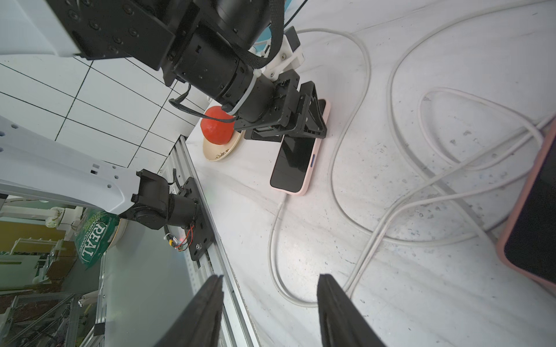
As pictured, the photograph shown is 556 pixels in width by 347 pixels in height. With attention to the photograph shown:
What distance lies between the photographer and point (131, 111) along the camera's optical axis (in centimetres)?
55.4

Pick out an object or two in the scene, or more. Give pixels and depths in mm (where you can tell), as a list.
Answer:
- green bag (90,240): 640 mm
- plate (223,155): 451 mm
- phone (293,165): 314 mm
- cable (270,253)

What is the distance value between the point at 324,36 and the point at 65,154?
464mm

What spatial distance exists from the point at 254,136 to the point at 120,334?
0.612 metres

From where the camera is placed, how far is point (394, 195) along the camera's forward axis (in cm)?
22.3

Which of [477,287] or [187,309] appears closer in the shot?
[187,309]

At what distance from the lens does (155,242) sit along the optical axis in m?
0.542

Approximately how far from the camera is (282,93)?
220mm

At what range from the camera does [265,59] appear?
0.622ft

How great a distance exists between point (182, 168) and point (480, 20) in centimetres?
63.7

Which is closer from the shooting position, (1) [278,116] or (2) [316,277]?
(1) [278,116]

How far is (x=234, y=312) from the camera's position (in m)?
0.312

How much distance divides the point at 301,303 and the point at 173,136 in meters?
0.603

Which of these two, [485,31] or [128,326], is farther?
[128,326]

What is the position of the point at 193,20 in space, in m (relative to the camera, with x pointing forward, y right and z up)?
(0.156, -0.062, 0.115)

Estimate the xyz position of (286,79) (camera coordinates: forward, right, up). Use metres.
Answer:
(0.215, 0.017, 0.097)

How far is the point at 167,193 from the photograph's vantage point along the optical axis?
1.292ft

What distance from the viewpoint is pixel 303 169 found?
11.81 inches
